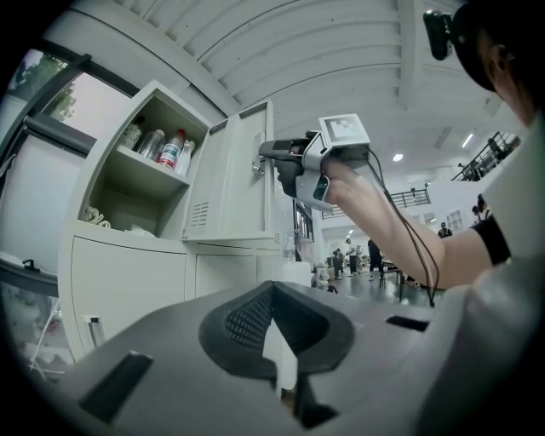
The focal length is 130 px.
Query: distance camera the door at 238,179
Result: From the lens, the door at 238,179 is about 29.2 cm away.
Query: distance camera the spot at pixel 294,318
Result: From the lens, the spot at pixel 294,318 is about 7.7 cm away.
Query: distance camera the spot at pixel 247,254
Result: From the lens, the spot at pixel 247,254 is about 51.9 cm away.
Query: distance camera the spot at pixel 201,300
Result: From the lens, the spot at pixel 201,300 is about 6.8 cm away.
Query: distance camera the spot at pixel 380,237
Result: From the lens, the spot at pixel 380,237 is about 16.5 cm away.
